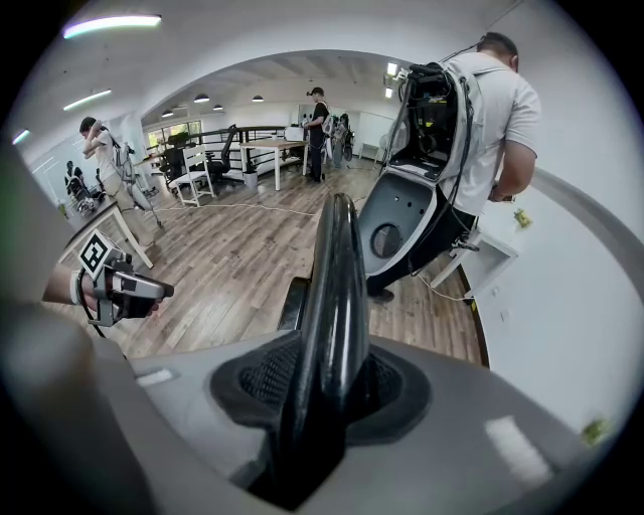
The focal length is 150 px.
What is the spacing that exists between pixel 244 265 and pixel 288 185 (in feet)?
6.81

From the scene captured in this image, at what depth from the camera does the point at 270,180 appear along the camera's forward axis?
2.89m

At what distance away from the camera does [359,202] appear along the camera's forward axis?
2.62 m

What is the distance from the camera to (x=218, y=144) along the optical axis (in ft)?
8.05

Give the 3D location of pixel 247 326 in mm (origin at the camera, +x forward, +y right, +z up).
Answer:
(942, -524, -488)

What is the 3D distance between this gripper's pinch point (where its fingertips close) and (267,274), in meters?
1.27

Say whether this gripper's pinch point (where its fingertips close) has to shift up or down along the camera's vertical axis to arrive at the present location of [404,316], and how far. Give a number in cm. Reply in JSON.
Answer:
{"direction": "down", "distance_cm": 45.6}

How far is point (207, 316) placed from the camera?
0.93 meters

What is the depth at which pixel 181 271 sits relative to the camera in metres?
1.14

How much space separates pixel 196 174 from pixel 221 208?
0.74m

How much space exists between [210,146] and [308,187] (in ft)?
8.24

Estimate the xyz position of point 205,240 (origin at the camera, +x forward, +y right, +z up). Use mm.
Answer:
(1453, -1303, 179)

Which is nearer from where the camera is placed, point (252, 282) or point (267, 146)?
point (252, 282)

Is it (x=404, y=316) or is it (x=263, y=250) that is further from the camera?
(x=263, y=250)

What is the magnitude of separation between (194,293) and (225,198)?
179.0 centimetres

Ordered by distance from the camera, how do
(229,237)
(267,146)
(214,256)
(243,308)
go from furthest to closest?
(267,146) → (229,237) → (214,256) → (243,308)

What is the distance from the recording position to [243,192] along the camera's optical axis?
237.7 cm

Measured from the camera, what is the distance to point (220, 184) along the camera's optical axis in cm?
257.7

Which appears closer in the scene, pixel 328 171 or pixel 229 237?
pixel 229 237

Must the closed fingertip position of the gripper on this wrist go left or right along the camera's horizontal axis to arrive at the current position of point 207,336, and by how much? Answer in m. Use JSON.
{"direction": "left", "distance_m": 0.783}

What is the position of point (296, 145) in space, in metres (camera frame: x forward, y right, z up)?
(2.436, -0.477, 2.087)

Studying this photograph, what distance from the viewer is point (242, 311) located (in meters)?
1.01

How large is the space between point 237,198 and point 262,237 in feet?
3.88

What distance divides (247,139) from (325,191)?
73.76 inches

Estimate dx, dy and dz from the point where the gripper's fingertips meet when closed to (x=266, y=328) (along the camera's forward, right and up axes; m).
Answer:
(0.849, -0.378, -0.443)

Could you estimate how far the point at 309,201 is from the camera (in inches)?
92.73

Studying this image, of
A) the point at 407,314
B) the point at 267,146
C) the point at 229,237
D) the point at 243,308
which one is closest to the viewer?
the point at 243,308
